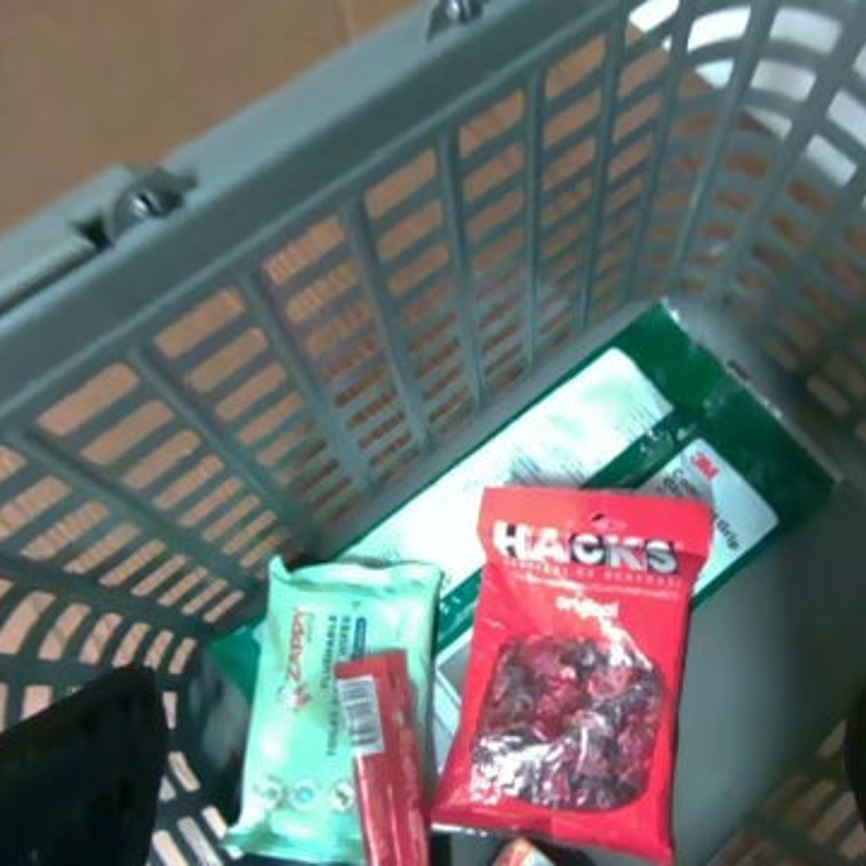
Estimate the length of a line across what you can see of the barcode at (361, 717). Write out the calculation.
Physical span ≈ 3.3 cm
Edges: (354, 679), (369, 755)
Span in the image = sqrt((369 - 354)^2 + (755 - 679)^2) = 77 px
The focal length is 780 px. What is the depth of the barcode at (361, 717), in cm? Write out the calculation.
Depth = focal length * physical span / span in the image = 780 * 3.3 / 77 = 33.4 cm
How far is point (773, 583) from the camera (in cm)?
40.2
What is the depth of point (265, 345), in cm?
24.9
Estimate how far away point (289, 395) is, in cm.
28.0
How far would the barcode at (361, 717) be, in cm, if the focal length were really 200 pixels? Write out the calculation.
Depth = focal length * physical span / span in the image = 200 * 3.3 / 77 = 8.6 cm
